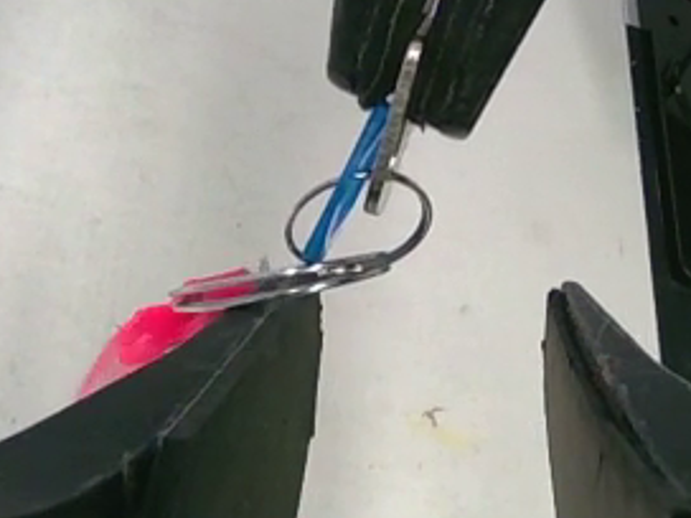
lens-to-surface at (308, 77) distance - 40.6cm
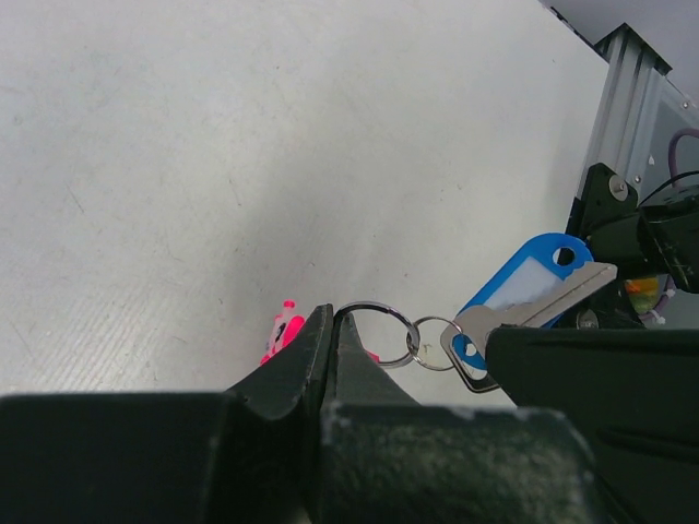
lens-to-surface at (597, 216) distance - 44.1cm
